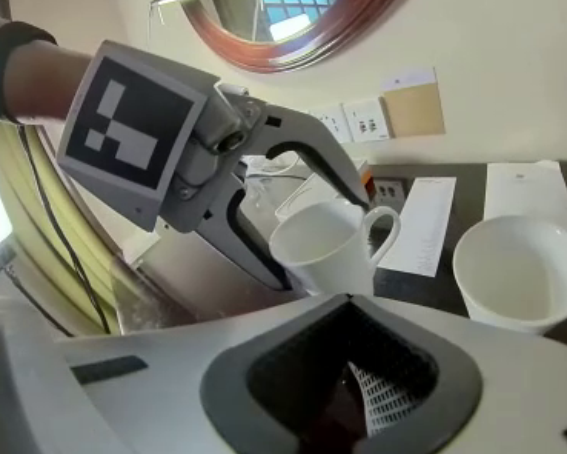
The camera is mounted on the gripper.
**Straight-line distance, the point at (344, 2) to the point at (500, 82) in millimeters? No need to be exact. Format: JSON**
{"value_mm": 281}

**How far back from the lens is the point at (494, 259) in millimeters? No need to be exact. Format: JSON**
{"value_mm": 125}

**I need to know: is the point at (500, 82) nearer the camera than the point at (463, 156) is? Format: JSON**
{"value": true}

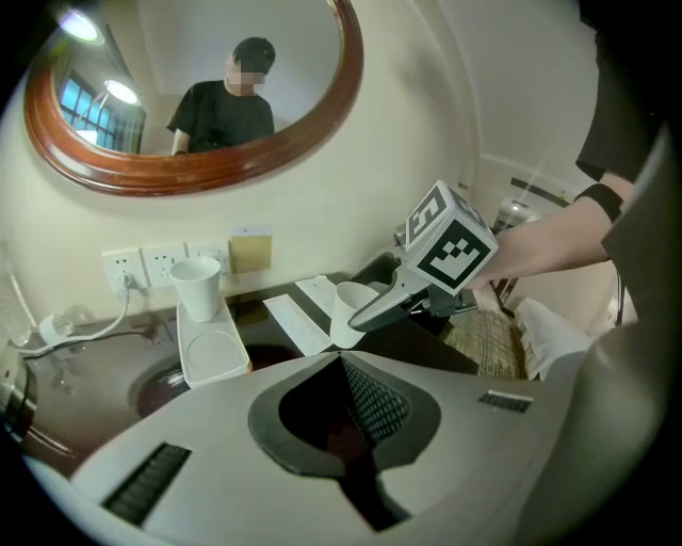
**Straight-line distance, the point at (236, 226) to the point at (227, 139) in millimeters? No need to be exact. Format: JSON**
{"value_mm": 182}

**How far back from the lens is the point at (310, 221) in millimeters? No need to be exact. Format: JSON**
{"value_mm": 453}

**I need to know: is the point at (227, 139) nearer the camera than the point at (236, 226) is? Format: JSON**
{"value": true}

